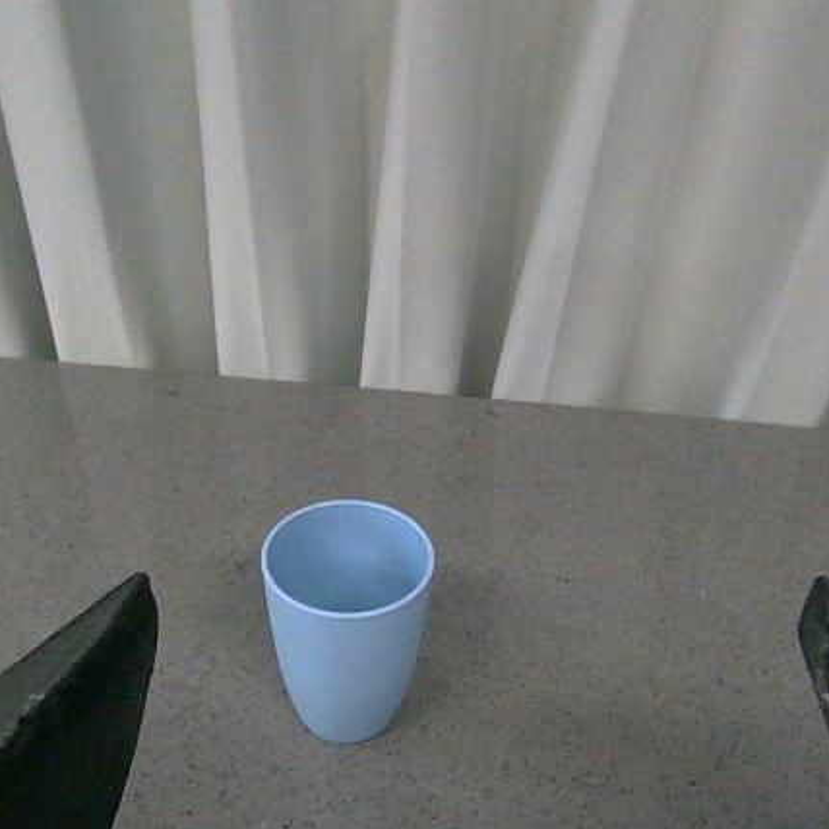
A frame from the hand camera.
(1) What is the separation between the fingertips and the cup?
1. 29.7 centimeters
2. 14.4 centimeters
Solution: 1.
